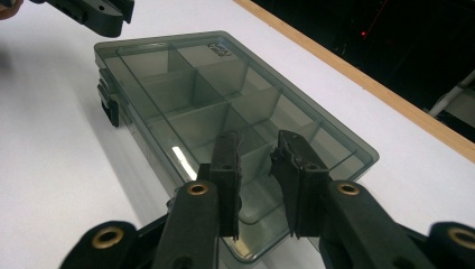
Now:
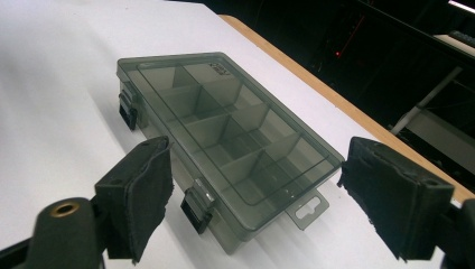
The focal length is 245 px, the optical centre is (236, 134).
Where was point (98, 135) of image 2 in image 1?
[75, 134]
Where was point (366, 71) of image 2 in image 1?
[397, 50]
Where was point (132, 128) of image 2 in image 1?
[115, 124]
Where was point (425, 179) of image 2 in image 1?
on the gripper
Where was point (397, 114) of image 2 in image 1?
[435, 96]
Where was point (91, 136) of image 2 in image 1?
[67, 135]
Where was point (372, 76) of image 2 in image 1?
[404, 55]
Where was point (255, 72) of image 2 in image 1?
[267, 54]
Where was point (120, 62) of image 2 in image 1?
[97, 47]
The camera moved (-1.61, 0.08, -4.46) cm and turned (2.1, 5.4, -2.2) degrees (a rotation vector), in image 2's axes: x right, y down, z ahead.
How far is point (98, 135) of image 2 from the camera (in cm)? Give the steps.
In image 1: (75, 134)
Lens distortion: small
Without the rotation = (75, 134) rotated by (-2.1, -5.4, 2.2) degrees = (40, 136)
Shift in x = 40 - 98 = -58 px
Pixels from centre = 40 - 236 = -196 px
Depth = (focal length * move right - pixels from centre * move ahead) / shift = (245 * (-1.61) - (-196) * (-4.46)) / (-58) = (-394.45 - 874.16) / (-58) = -1268.61 / (-58) = 21.9 cm
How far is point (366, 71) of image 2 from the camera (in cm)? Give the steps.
In image 1: (397, 50)
Lens distortion: small
Without the rotation = (397, 50) rotated by (-2.1, -5.4, 2.2) degrees = (367, 70)
Shift in x = 367 - 366 = 1 px, too small to triangulate
Depth by eye: about 148.3 cm
